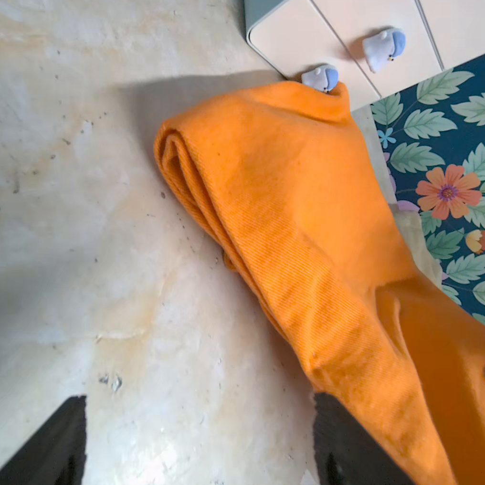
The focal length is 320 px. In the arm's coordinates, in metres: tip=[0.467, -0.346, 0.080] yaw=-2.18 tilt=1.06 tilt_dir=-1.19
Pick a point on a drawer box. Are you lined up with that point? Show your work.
Drawer box: pixel (383, 0)
Going straight down, the gripper lands at: (111, 392)
Error right in the picture ~ 0.133 m
Error up in the picture ~ 0.240 m
Picture right, in the arm's axes = (cos(yaw), sin(yaw)) = (cos(-2.18), sin(-2.18)) = (-0.572, -0.820)
Picture up, in the arm's axes = (-sin(yaw), cos(yaw)) = (0.820, -0.572)
Move = error right * picture right + error up * picture up = 0.133 * (-0.572, -0.820) + 0.240 * (0.820, -0.572) = (0.121, -0.246) m
Goal = tip + move = (0.467, -0.346) + (0.121, -0.246) = (0.588, -0.592) m
Distance to move = sqrt(0.121**2 + (-0.246)**2) = 0.274 m
Lined up (within 0.02 m)? 0.274 >= 0.02, so no
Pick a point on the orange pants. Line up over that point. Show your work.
Orange pants: pixel (299, 219)
Going straight down, the gripper lands at: (111, 392)
Error right in the picture ~ 0.079 m
Error up in the picture ~ 0.081 m
Picture right, in the arm's axes = (cos(yaw), sin(yaw)) = (cos(-2.18), sin(-2.18)) = (-0.572, -0.820)
Picture up, in the arm's axes = (-sin(yaw), cos(yaw)) = (0.820, -0.572)
Move = error right * picture right + error up * picture up = 0.079 * (-0.572, -0.820) + 0.081 * (0.820, -0.572) = (0.021, -0.111) m
Goal = tip + move = (0.467, -0.346) + (0.021, -0.111) = (0.488, -0.457) m
Distance to move = sqrt(0.021**2 + (-0.111)**2) = 0.113 m
Already lined up (within 0.02 m)? 0.113 >= 0.02, so no
